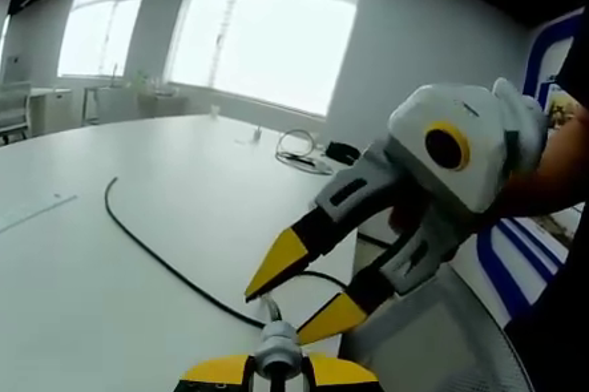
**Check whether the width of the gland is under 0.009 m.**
No.

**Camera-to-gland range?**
0.114 m.

